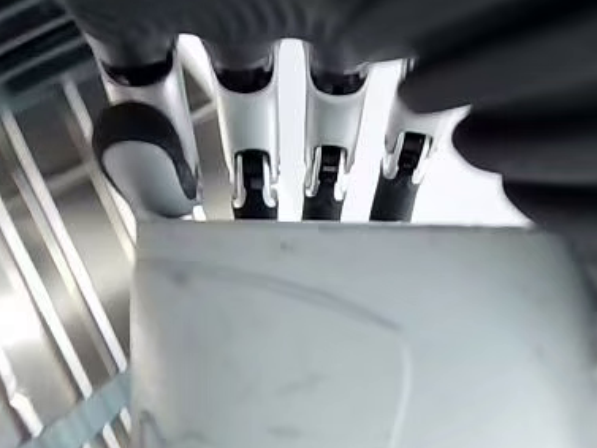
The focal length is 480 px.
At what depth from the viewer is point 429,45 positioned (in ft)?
0.21

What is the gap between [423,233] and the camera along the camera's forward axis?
7.8cm

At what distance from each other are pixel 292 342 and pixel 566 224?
1.84 inches

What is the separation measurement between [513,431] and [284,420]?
1.50 inches

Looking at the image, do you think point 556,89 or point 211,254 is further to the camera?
point 211,254

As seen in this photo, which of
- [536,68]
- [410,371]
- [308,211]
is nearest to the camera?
[536,68]

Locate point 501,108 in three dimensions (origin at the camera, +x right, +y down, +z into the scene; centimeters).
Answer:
(2.8, -1.6, 6.5)

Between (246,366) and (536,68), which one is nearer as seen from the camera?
(536,68)

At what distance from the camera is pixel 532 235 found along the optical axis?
0.08 m

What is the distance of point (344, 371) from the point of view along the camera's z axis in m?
0.08

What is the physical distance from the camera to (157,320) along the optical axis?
85 millimetres

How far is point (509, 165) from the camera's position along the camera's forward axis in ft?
0.22

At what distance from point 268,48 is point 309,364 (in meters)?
0.06

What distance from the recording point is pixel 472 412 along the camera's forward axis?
75mm

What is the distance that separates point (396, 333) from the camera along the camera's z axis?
0.08 m

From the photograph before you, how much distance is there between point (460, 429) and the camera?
0.248 ft

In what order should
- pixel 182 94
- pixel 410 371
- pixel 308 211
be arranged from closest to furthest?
pixel 410 371, pixel 182 94, pixel 308 211

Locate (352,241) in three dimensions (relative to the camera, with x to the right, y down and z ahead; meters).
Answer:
(0.009, 0.003, 0.080)

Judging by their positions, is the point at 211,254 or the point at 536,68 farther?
the point at 211,254

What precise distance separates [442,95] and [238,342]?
51mm

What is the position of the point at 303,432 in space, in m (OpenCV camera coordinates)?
(0.001, 0.035, 0.079)

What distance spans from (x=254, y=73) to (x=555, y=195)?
77mm
